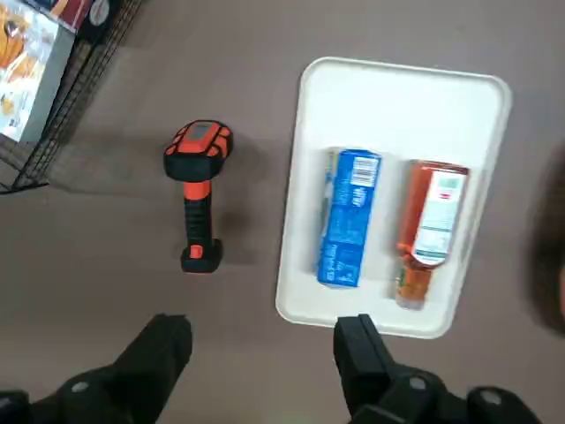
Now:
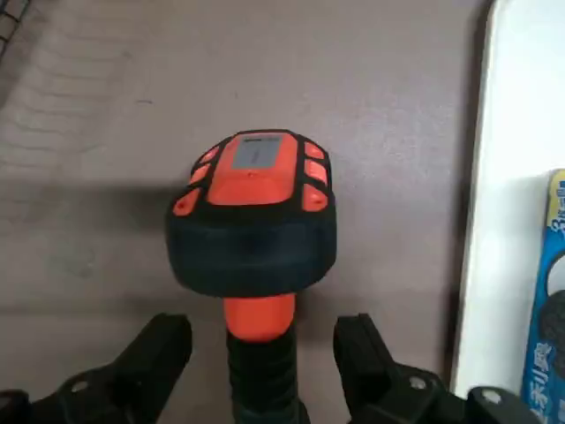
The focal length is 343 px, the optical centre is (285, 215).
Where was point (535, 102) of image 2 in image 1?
[323, 116]
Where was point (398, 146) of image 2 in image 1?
[264, 131]
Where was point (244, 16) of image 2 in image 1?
[199, 68]
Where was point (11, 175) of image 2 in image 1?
[96, 131]
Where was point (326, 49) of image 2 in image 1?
[234, 86]
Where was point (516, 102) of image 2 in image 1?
[315, 115]
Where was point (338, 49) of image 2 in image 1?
[240, 86]
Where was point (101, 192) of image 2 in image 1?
[136, 142]
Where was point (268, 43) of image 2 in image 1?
[210, 81]
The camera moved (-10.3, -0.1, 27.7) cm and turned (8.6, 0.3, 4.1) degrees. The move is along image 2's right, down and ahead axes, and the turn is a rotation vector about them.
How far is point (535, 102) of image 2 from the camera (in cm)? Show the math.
Match in image 1: (323, 116)
Lens distortion: small
With the camera's turn undone = (323, 116) rotated by (-8.6, -0.3, -4.1) degrees = (315, 168)
Disparity in x = 315 - 535 = -220 px
Pixels from centre = 315 - 285 = 30 px
Depth = (focal length · move right - pixels from centre · move ahead) / disparity = (343 · (-10.3) - 30 · 27.7) / (-220) = (-3532.9 - 831) / (-220) = -4363.9 / (-220) = 19.8 cm
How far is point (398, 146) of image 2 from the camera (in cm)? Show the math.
Match in image 1: (264, 131)
Lens distortion: small
With the camera's turn undone = (264, 131) rotated by (-8.6, -0.3, -4.1) degrees = (259, 186)
Disparity in x = 259 - 398 = -139 px
Pixels from centre = 259 - 285 = -26 px
Depth = (focal length · move right - pixels from centre · move ahead) / disparity = (343 · (-10.3) - (-26) · 27.7) / (-139) = (-3532.9 - (-720.2)) / (-139) = -2812.7 / (-139) = 20.2 cm
